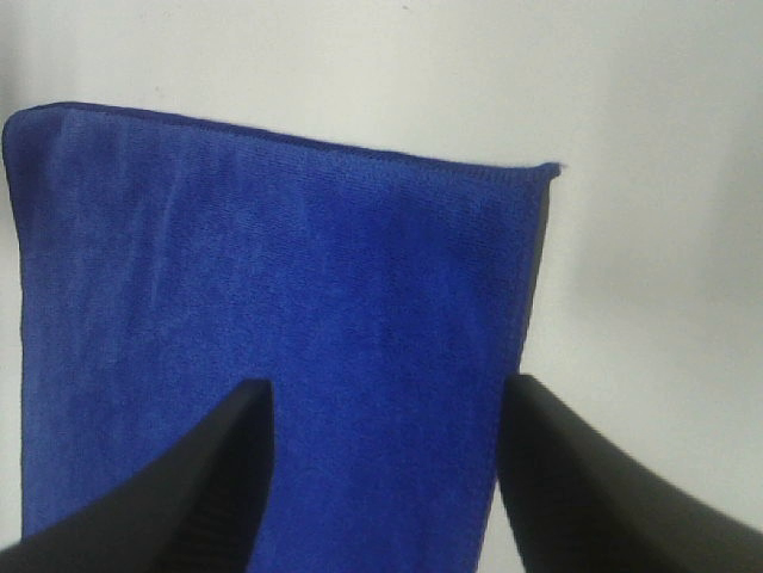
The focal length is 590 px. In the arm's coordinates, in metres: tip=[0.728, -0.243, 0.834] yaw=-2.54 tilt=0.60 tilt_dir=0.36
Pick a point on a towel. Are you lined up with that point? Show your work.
Towel: pixel (203, 256)
Where the gripper would land if lowered straight down: (537, 305)
Offset right in the image: about -0.167 m
Offset up in the image: about -0.004 m
Image right, in the arm's axes = (cos(yaw), sin(yaw)) = (cos(-2.54), sin(-2.54)) = (-0.824, -0.566)
Image up, in the arm's axes = (-sin(yaw), cos(yaw)) = (0.566, -0.824)
Move = offset right * image right + offset up * image up = -0.167 * (-0.824, -0.566) + (-0.004) * (0.566, -0.824) = (0.135, 0.098) m
Goal = tip + move = (0.728, -0.243) + (0.135, 0.098) = (0.863, -0.145) m
Length of the move = sqrt(0.135^2 + 0.098^2) = 0.167 m
Lined up (within 0.02 m)? 0.167 >= 0.02, so no
